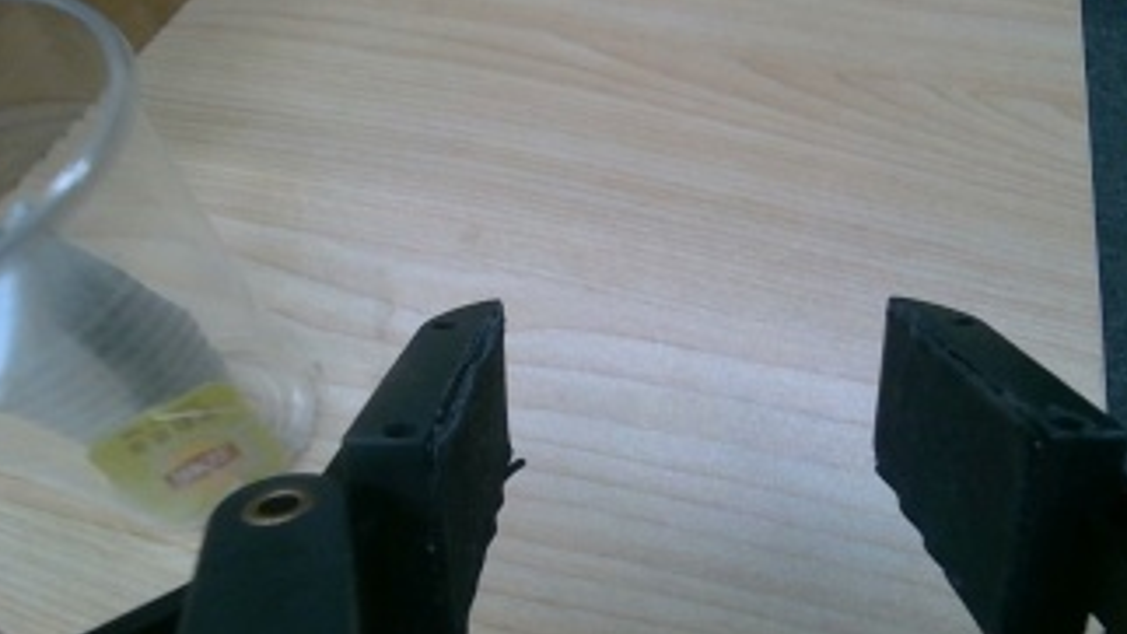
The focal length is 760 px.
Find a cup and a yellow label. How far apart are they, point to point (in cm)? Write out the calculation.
Cup: at (85, 345), depth ≈ 10.6 cm
Yellow label: at (201, 446), depth ≈ 14.1 cm
Difference in the image plane ≈ 2.1 cm
Depth difference = 14.1 − 10.6 = 3.5 cm
Total distance = √(difference in the image plane² + depth difference²) = √(2.1² + 3.5²) = 4.1 cm
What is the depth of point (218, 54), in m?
0.257
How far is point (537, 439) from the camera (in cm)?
17.5
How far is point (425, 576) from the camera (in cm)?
7.2
